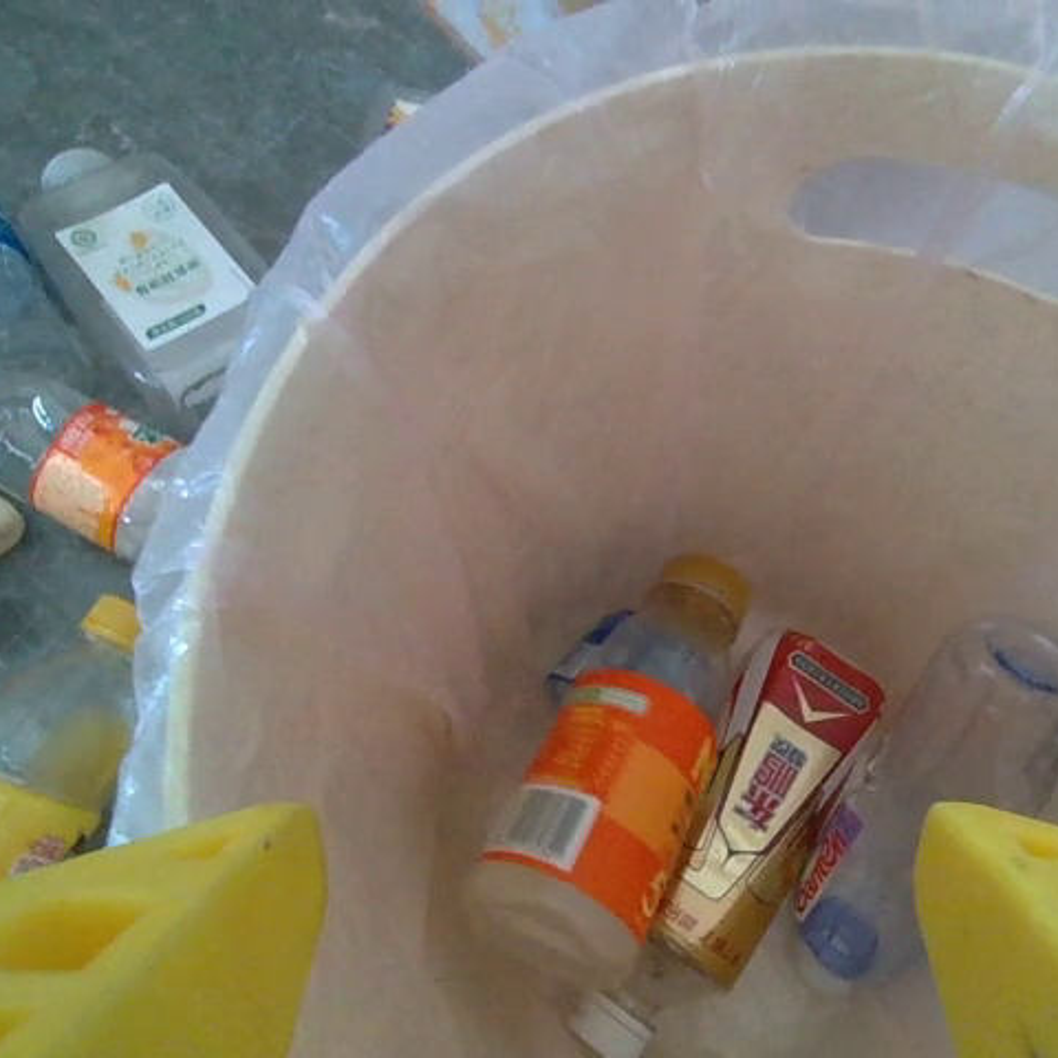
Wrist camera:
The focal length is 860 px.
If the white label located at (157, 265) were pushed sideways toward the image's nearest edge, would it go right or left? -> left
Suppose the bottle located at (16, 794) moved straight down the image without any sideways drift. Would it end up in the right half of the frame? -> no
